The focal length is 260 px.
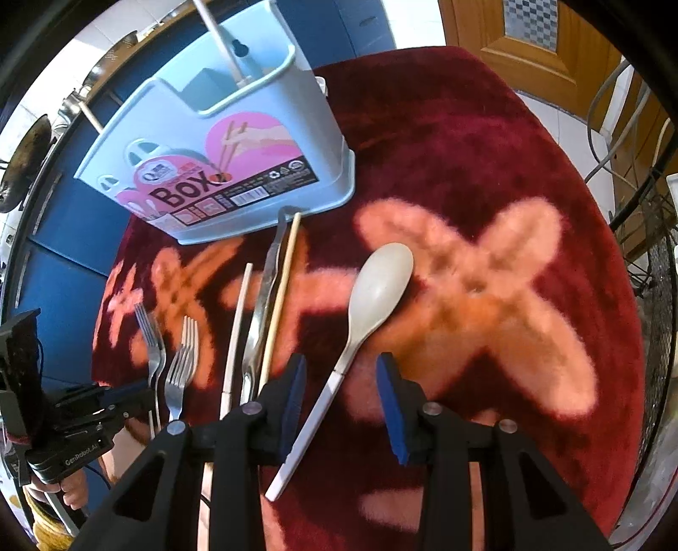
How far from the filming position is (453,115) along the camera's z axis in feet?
0.557

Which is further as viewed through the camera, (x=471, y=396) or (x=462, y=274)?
(x=462, y=274)

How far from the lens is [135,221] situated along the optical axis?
30.2cm

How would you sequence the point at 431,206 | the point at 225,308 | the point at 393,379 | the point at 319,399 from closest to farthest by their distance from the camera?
the point at 393,379 < the point at 319,399 < the point at 431,206 < the point at 225,308

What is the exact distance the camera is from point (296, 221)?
17.1cm

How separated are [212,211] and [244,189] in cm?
3.9

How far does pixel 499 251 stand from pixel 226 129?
16.4cm

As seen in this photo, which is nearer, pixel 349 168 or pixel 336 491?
pixel 336 491

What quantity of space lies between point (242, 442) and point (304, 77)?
160mm

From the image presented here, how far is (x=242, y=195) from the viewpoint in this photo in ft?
0.513

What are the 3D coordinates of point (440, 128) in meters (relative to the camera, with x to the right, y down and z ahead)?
(0.083, -0.135, 0.169)

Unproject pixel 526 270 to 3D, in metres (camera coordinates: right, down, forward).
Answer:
(0.106, -0.014, 0.119)

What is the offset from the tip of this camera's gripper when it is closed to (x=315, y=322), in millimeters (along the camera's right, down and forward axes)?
(-15, -21, 18)

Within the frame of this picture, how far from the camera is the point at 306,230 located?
177 mm

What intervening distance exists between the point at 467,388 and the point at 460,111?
0.220 metres

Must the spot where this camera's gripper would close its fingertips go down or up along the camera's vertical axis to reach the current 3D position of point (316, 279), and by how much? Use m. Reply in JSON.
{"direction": "up", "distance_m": 0.045}

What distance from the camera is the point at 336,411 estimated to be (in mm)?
126

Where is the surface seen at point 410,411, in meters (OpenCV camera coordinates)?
(0.024, 0.040, 0.079)

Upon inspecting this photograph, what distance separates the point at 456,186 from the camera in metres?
0.150

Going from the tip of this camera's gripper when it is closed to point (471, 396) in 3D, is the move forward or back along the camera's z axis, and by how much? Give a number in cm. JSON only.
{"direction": "back", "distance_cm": 2.3}

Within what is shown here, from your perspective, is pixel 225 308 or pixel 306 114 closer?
pixel 306 114

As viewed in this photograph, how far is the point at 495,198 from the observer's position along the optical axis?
0.456 feet

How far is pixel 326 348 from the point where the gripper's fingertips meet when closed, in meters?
0.015

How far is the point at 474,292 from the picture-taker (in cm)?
12.5

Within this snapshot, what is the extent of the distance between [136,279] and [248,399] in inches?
8.90

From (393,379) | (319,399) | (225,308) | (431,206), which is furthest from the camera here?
(225,308)
